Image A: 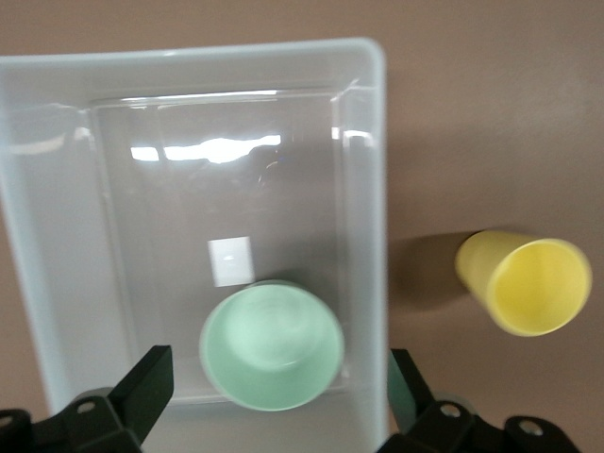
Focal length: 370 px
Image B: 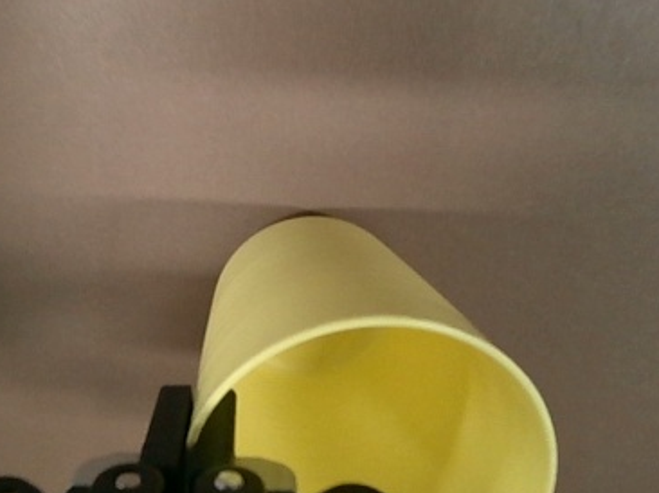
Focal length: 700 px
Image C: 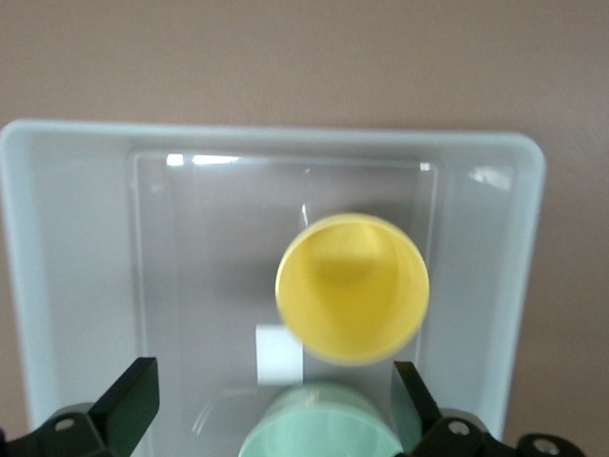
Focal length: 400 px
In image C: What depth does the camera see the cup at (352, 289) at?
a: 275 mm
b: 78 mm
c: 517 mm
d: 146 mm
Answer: a
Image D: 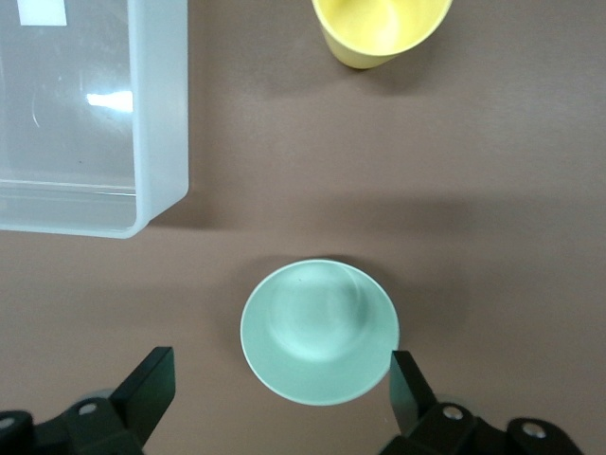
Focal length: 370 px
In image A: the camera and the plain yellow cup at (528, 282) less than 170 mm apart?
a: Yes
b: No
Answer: b
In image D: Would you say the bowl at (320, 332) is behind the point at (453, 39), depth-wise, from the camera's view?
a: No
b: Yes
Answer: b
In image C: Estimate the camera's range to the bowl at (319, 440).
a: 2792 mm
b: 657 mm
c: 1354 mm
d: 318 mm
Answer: d
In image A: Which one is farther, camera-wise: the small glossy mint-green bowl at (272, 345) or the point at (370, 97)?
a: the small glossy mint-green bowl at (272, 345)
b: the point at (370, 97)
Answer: a
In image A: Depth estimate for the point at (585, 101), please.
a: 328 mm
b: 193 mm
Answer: a
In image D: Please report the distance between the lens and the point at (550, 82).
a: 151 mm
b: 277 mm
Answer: b
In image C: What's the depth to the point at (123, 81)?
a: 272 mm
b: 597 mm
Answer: a
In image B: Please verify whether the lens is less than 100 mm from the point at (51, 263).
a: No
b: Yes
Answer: a
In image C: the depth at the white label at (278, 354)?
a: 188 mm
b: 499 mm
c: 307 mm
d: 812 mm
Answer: c
